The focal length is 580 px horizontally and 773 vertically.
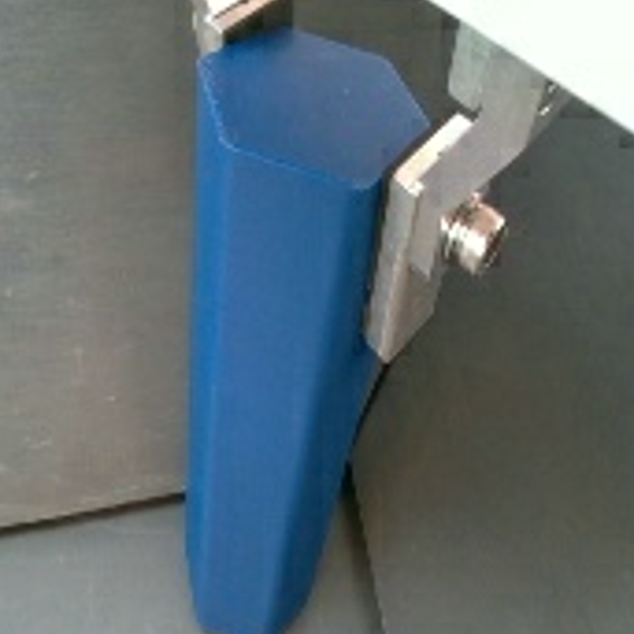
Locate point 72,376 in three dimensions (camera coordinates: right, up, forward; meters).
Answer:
(-0.095, -0.017, 0.218)

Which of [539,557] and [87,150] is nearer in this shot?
[539,557]

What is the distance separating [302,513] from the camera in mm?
166

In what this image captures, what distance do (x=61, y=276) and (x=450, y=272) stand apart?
15.3 centimetres

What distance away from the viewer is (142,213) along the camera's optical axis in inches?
8.61

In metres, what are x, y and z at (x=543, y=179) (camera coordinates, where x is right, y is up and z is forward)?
(0.085, 0.039, 0.226)

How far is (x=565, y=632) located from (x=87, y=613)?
0.166m

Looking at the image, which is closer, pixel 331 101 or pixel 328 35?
pixel 331 101

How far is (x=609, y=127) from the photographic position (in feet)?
0.707

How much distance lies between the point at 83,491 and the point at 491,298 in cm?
16.8

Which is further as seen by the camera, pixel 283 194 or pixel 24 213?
pixel 24 213

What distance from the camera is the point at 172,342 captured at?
225 mm

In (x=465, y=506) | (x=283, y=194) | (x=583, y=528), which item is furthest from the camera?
(x=465, y=506)

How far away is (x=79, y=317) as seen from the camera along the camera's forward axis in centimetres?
21.7

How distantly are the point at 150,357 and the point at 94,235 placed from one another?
1.60 inches

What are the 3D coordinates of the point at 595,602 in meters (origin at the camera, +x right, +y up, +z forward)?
(0.080, -0.062, 0.167)

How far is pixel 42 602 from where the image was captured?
0.212 meters

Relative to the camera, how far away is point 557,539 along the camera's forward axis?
0.589 ft

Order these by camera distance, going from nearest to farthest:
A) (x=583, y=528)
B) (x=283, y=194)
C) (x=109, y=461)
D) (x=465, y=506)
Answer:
(x=283, y=194) < (x=583, y=528) < (x=465, y=506) < (x=109, y=461)

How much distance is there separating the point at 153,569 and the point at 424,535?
105mm

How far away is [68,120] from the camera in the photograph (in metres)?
0.211

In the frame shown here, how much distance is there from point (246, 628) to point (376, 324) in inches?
4.47

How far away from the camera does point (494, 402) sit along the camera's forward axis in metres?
0.208
